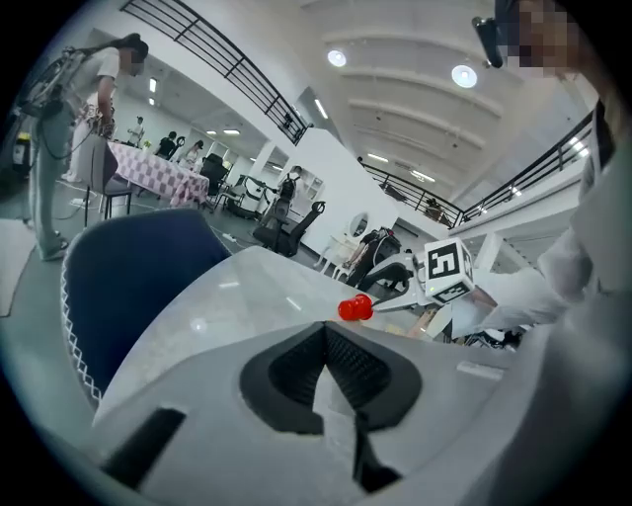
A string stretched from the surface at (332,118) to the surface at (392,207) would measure 4.86m.
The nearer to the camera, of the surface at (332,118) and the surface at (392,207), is the surface at (392,207).
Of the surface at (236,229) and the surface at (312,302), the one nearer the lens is the surface at (312,302).
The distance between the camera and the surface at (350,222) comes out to 3.16m.
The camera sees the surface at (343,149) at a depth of 3.87m.
